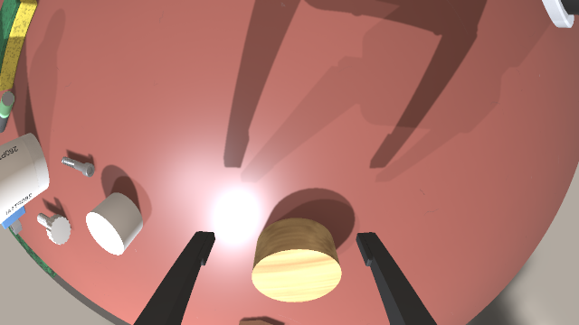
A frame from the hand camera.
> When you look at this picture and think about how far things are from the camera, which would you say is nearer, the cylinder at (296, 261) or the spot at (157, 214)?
The cylinder at (296, 261) is closer.
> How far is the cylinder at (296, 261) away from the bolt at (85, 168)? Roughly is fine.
My estimate is 14 cm.
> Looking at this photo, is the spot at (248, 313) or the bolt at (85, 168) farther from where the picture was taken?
I'd go with the spot at (248, 313).
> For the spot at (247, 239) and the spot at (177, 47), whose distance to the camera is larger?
Looks like the spot at (247, 239).
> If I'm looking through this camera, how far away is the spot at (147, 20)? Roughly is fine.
Depth: 7 cm.
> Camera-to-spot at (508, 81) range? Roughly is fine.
Depth: 8 cm.
